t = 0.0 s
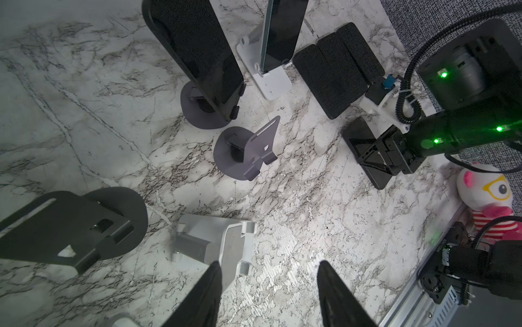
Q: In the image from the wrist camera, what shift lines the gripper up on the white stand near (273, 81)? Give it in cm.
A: Right 1.3 cm; up 6.9 cm
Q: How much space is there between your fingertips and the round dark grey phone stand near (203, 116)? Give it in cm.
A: 26.0 cm
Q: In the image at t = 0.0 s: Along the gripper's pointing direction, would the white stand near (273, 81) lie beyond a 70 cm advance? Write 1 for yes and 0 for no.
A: 0
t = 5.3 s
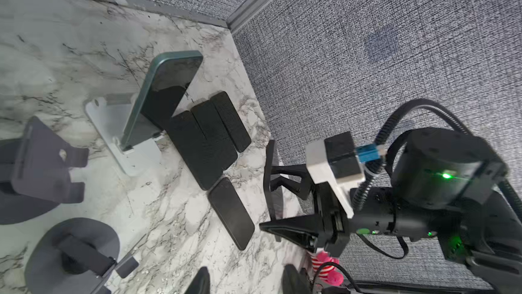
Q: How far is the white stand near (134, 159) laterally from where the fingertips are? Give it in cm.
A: Left 16.4 cm
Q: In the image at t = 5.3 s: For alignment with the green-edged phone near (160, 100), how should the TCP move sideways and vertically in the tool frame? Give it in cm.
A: Left 9.7 cm; up 4.0 cm
